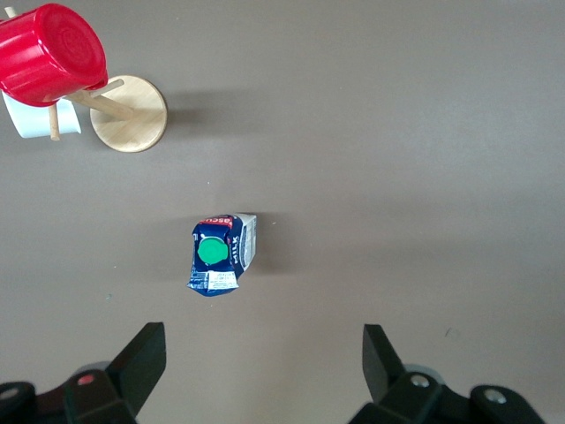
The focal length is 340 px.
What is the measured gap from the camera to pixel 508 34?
1.857 feet

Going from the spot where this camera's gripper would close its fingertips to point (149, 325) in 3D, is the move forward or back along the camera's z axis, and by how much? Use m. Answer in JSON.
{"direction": "back", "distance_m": 0.020}

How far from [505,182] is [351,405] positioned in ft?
1.633

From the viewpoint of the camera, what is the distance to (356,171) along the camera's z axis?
0.592m

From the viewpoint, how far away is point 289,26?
22.03 inches

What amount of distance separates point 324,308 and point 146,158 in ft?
1.344

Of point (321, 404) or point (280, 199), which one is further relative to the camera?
point (321, 404)

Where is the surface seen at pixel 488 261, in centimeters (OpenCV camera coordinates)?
(36.8, 8.2, 61.5)

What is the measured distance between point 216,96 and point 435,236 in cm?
45.1

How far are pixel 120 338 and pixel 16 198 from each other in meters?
0.306

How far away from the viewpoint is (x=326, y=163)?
589 mm

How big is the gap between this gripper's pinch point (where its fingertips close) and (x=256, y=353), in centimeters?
50.8

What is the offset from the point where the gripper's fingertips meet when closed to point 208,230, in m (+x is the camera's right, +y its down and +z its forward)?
(-0.083, -0.044, 0.255)

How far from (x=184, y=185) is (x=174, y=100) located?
0.144 meters

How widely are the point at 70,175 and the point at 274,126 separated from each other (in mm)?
363

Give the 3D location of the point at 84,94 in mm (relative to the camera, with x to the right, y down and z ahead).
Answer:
(-236, -142, 399)

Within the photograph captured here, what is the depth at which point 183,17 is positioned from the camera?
21.87 inches

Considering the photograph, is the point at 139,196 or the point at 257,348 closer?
the point at 139,196

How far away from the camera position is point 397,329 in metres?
0.630

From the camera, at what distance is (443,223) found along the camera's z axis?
23.82 inches

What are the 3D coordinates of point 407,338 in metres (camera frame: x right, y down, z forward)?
(0.227, 0.228, 0.632)

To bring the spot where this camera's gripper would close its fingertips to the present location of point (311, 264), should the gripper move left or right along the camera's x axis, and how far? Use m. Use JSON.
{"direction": "right", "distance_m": 0.057}

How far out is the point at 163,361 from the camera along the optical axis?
6.03 inches

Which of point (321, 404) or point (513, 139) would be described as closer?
point (513, 139)

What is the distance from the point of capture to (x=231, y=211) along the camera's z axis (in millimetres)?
598
